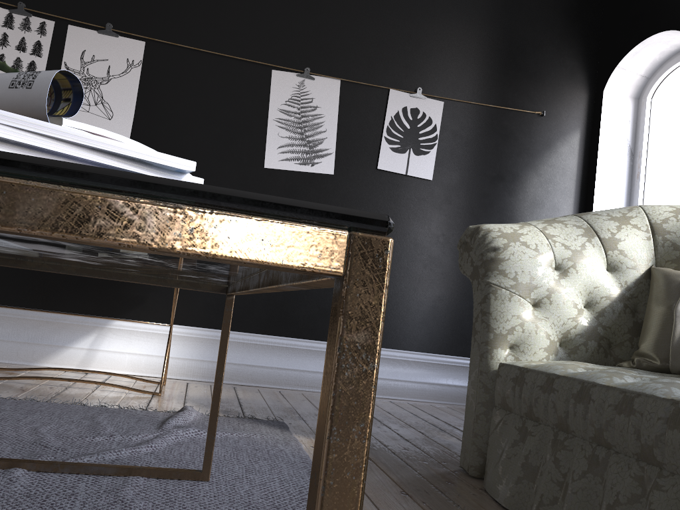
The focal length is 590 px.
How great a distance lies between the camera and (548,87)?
14.3 ft

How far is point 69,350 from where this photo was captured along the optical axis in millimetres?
3488

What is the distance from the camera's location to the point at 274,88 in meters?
3.89

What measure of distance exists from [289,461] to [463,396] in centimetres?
232

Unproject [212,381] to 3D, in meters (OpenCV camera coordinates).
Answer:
(-0.79, 0.71, 3.66)

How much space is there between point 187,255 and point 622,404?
140cm

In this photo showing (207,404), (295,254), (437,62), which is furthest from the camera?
(437,62)

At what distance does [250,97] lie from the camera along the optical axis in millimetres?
3846

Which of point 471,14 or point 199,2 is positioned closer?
point 199,2

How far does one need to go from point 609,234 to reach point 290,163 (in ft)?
7.15

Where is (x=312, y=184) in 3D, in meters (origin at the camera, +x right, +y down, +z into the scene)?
(-0.18, -0.54, 3.91)

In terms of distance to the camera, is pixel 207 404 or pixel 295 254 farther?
pixel 207 404

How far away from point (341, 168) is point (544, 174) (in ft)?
5.00

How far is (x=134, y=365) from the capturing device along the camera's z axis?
3558mm

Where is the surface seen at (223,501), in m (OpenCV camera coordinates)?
(-0.30, 0.60, 1.50)

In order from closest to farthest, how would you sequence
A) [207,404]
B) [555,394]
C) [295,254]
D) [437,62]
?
[295,254] < [555,394] < [207,404] < [437,62]

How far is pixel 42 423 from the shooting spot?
6.80 feet

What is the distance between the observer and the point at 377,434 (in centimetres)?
265

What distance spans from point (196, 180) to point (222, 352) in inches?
44.5

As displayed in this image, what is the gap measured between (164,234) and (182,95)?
148 inches

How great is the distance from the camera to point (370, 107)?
403 centimetres

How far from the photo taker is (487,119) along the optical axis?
4231 millimetres

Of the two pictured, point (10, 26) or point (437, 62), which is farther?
point (437, 62)
